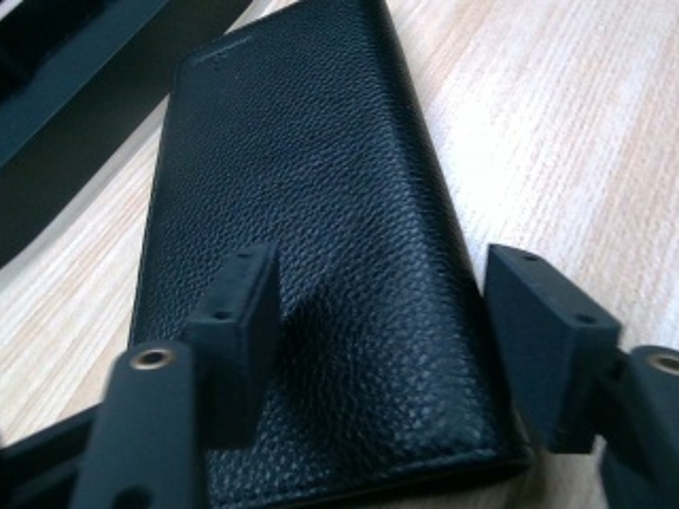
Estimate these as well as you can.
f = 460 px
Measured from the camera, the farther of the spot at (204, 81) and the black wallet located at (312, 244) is the spot at (204, 81).
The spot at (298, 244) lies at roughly 4.5 inches from the camera.
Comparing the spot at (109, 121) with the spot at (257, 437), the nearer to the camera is the spot at (257, 437).
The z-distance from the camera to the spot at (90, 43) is 11.7 inches.
